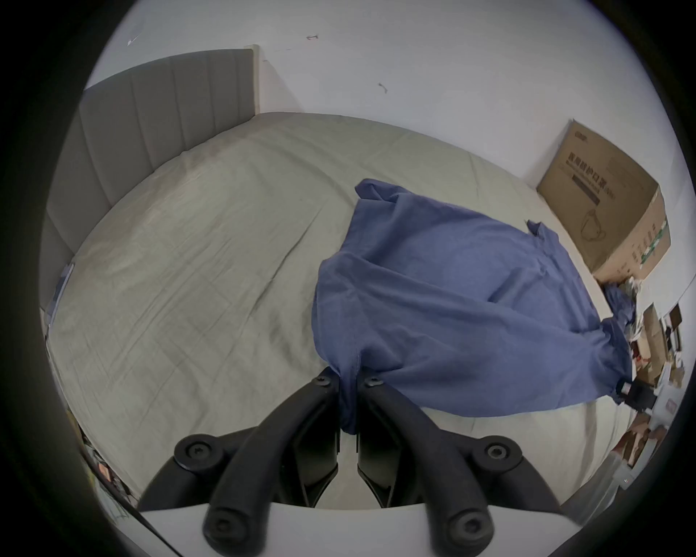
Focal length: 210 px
Work out how far the point at column 249, row 147 is from the camera's viewpoint. Report lengths in inches. Roughly is fine.
16 in.

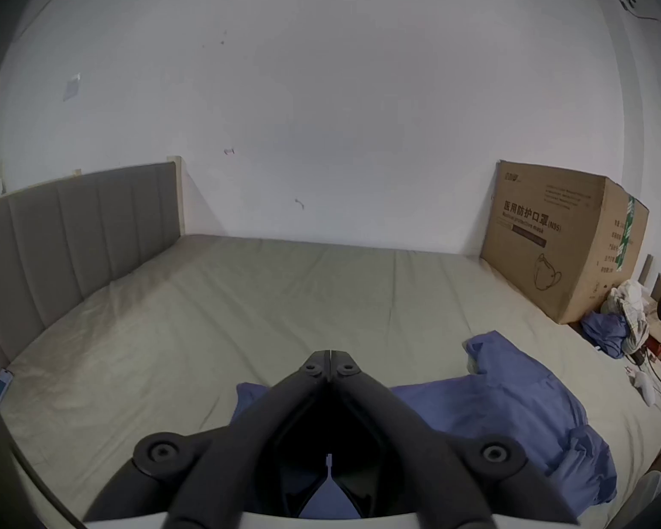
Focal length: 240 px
Work out how far the point at column 521, row 170 is from the camera's viewpoint. Report lengths in inches. Roughly is fine.
30 in.

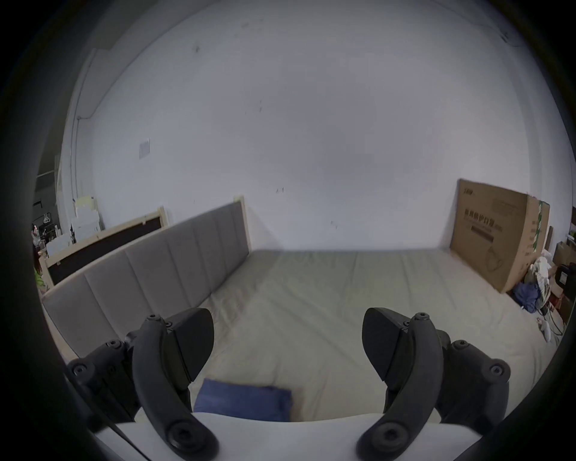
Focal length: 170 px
Work out how far the point at column 256, row 163 is from the camera's viewpoint. Report lengths in inches. Roughly is fine.
41 in.

